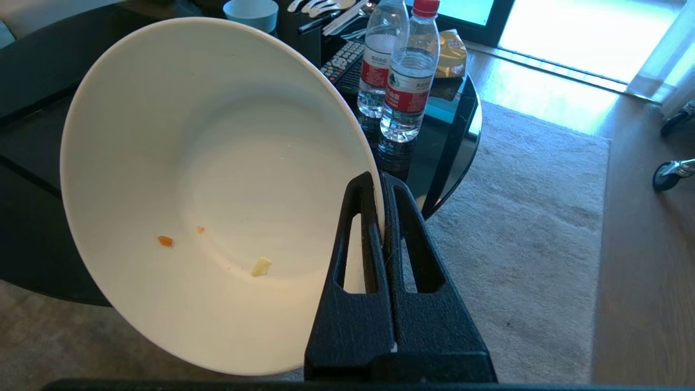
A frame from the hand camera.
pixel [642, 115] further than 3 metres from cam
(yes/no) No
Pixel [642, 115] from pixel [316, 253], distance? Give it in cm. About 178.3 centimetres
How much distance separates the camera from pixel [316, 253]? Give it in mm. About 169 millimetres
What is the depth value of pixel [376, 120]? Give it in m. About 0.599 metres
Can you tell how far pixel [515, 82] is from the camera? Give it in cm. About 153.8 centimetres
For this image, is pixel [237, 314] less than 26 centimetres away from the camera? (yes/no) Yes
